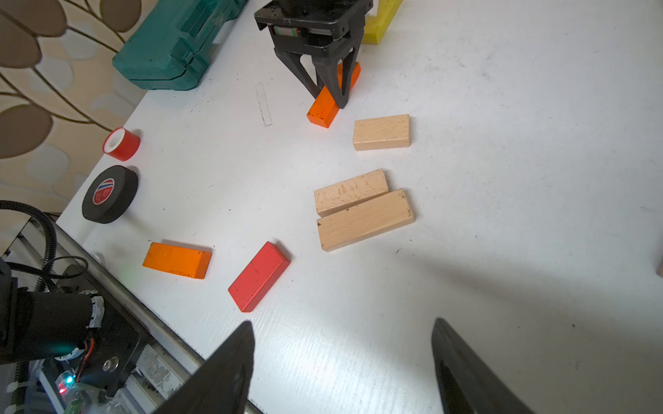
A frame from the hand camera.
What's the distance from my viewpoint to the spot at pixel <448, 41>, in centimetres? 28.8 cm.
Is the spot at pixel <404, 82> more distant from the camera than 20 cm? Yes.
Find the distance between the spot at pixel <415, 90> and the camera. Report lengths in centimetres. 27.6 cm.
Find the real distance, not the image one, between the spot at pixel <570, 108> and the spot at pixel <415, 90>. Report lengths in centimetres. 14.3 cm.
depth of the spot at pixel <146, 214>
Report lengths in centimetres. 34.8 cm.
What's the z-distance of the spot at pixel <570, 108> from the camera, in centimetres? 21.3 cm.
